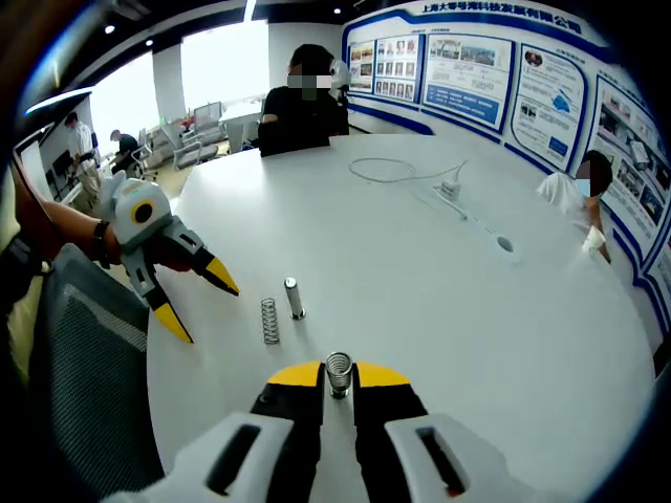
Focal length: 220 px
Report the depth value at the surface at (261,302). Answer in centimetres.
23.9 cm.

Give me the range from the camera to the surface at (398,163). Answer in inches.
22.2 in.

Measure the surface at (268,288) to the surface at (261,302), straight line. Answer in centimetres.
2.5 cm.

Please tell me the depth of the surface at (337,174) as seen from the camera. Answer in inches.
19.3 in.

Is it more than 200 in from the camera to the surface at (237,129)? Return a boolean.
False

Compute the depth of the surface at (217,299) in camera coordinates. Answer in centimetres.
24.4 cm.

